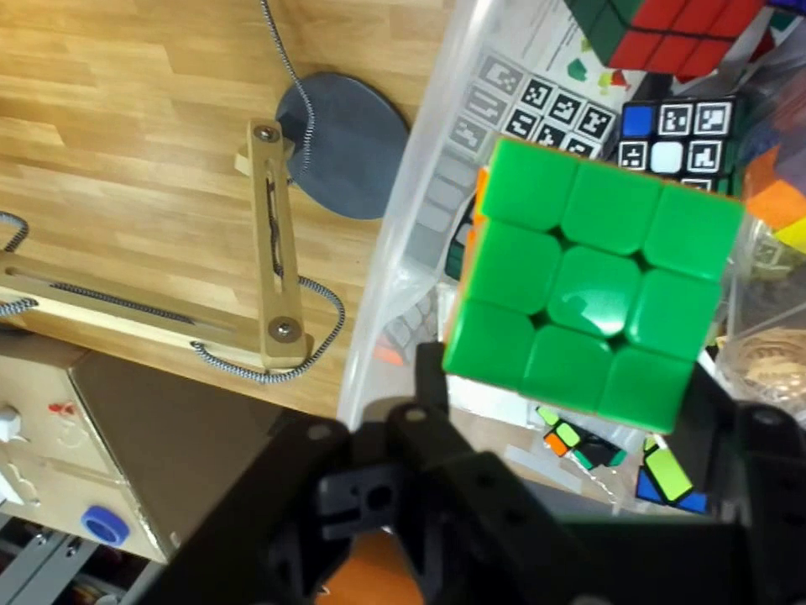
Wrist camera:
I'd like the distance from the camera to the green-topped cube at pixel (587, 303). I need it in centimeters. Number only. 14.7
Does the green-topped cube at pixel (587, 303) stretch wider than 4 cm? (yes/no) yes
